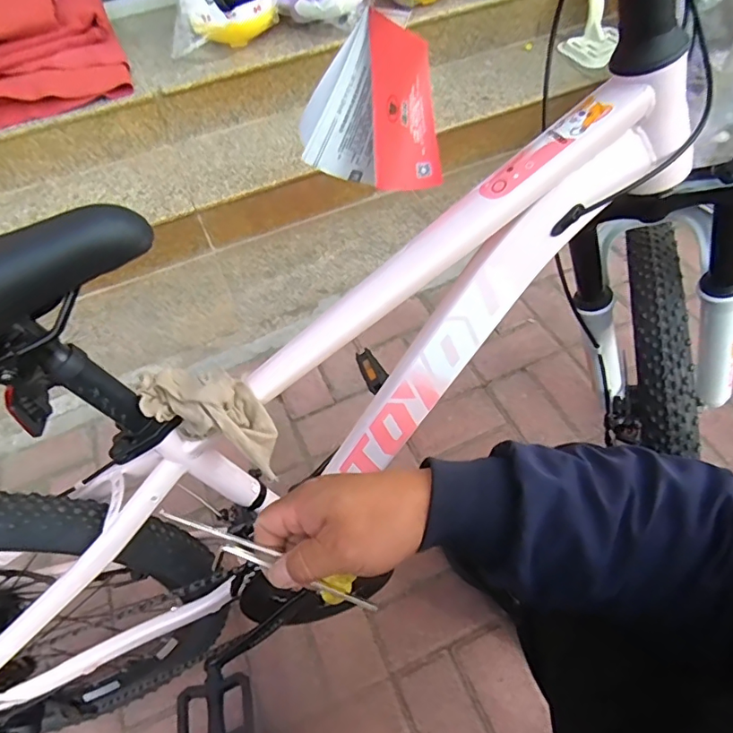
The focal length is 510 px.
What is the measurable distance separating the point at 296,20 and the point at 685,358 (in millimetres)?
1289

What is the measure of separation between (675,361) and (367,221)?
1.038m

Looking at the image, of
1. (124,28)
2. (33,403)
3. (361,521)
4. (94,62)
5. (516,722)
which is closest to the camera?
(361,521)

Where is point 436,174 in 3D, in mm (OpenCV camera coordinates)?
(67, -184, 491)

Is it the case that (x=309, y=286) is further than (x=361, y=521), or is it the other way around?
(x=309, y=286)

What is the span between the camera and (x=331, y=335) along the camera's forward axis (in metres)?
0.471

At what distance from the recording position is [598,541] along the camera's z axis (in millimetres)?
326

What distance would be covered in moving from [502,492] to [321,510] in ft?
0.398

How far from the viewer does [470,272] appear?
0.452 metres

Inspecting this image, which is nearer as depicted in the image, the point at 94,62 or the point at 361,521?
the point at 361,521

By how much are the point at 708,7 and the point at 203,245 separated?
128.6cm

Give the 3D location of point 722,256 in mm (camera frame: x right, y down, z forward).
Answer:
(347, -107, 501)

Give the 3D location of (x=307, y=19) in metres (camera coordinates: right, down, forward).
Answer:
(-0.148, -0.878, 1.301)

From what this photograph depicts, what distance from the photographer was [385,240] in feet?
4.514

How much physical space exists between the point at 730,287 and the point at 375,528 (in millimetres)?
444

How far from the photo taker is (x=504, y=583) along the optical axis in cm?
35.4

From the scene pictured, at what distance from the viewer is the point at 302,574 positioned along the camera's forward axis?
0.342 m

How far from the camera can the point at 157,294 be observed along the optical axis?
131.2cm

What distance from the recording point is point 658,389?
1.626ft

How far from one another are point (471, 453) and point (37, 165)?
1.255m

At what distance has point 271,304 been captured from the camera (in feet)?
4.210

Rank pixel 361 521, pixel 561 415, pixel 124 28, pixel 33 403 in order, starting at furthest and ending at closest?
1. pixel 124 28
2. pixel 561 415
3. pixel 33 403
4. pixel 361 521

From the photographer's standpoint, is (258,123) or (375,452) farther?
(258,123)
